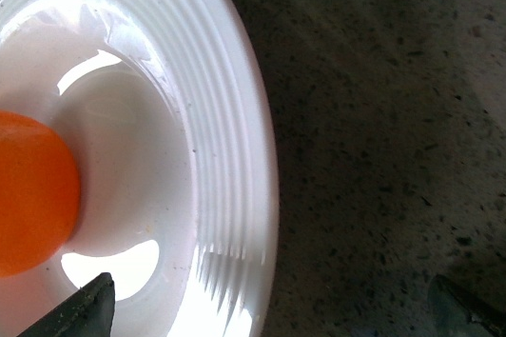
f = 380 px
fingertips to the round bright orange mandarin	11.2 cm.
